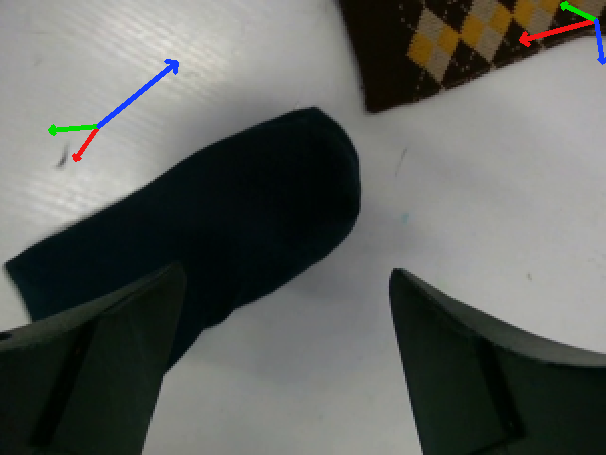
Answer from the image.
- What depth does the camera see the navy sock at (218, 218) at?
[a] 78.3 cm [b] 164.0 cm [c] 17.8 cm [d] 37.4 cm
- [c] 17.8 cm
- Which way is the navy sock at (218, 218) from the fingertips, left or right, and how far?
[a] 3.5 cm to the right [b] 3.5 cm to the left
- [b] 3.5 cm to the left
